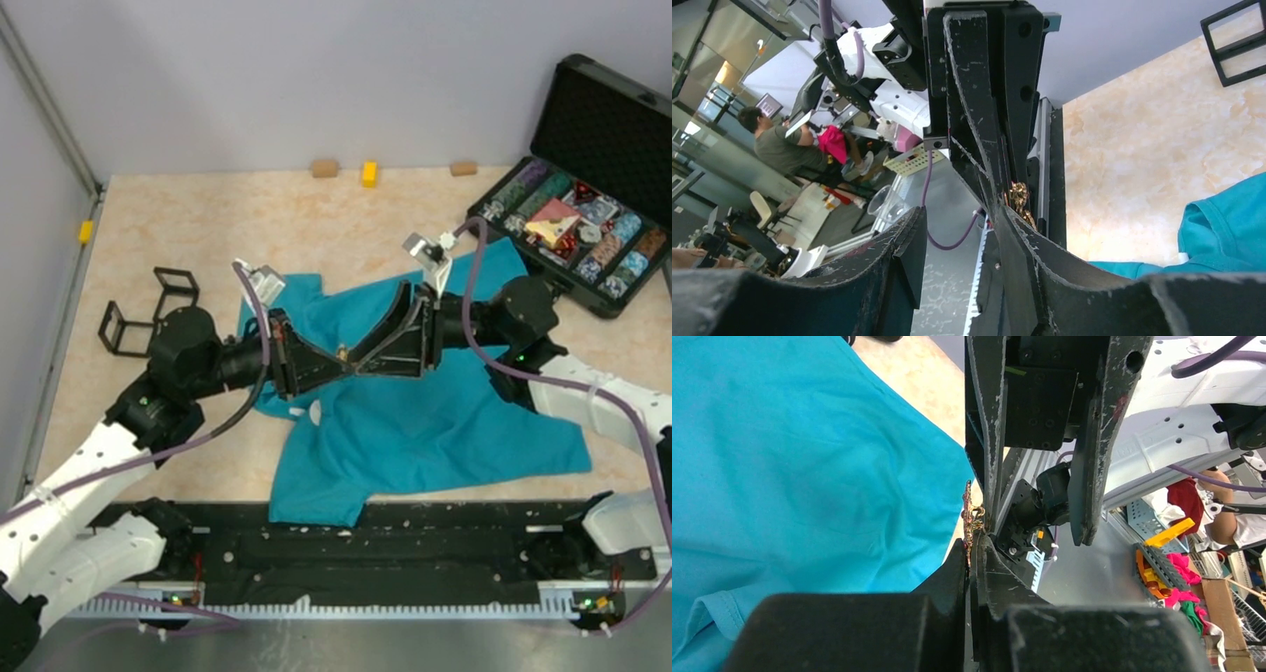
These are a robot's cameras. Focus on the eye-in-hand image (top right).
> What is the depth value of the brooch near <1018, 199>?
15.0 cm.
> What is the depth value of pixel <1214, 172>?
36.8 cm.
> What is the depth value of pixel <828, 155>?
278.6 cm.
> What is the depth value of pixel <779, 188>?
481.3 cm.
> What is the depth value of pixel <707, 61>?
358.1 cm.
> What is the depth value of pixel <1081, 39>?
63.6 cm.
